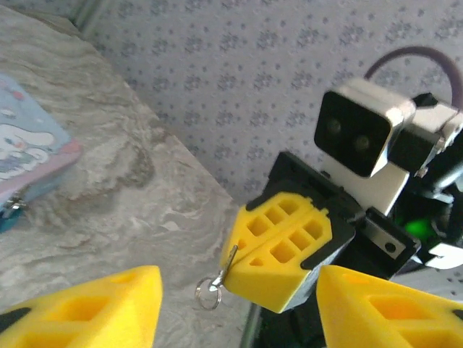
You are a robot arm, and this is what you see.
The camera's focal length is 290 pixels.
> fingertips to the tin at pixel (25, 148) under 70cm?
1. Yes
2. No
1
> fingertips to the key at pixel (225, 268) under 2cm?
1. Yes
2. No
2
> fingertips to the padlock at pixel (6, 216) under 40cm?
1. No
2. Yes
2
